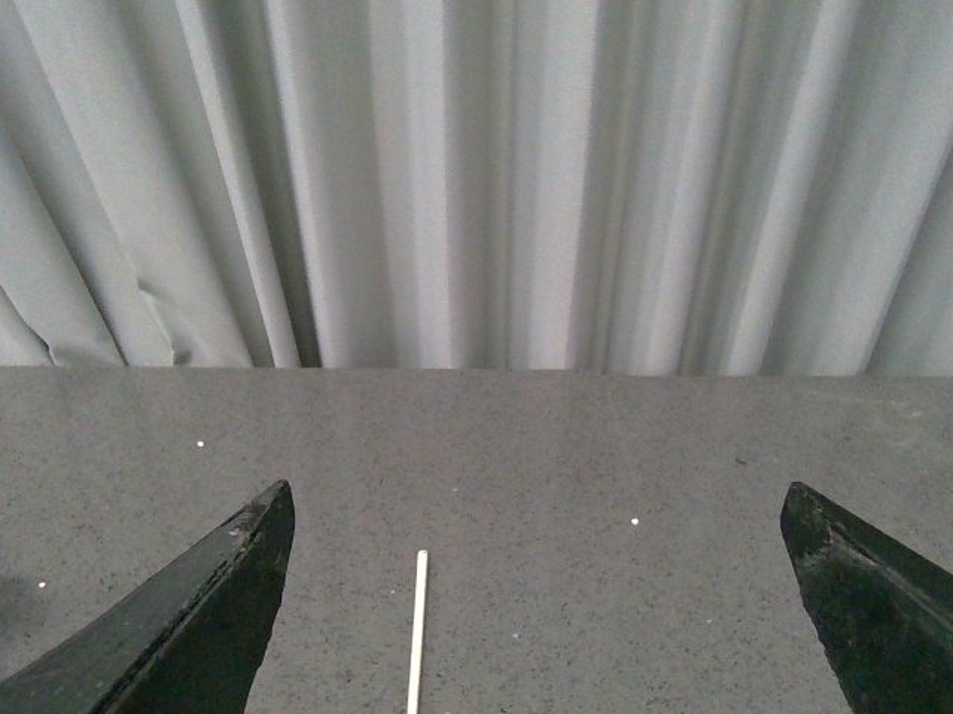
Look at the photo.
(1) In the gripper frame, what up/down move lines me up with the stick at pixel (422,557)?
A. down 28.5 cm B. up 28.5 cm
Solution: A
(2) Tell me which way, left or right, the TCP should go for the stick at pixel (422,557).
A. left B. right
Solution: A
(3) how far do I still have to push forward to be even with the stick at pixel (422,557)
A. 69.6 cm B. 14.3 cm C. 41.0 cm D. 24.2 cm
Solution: D
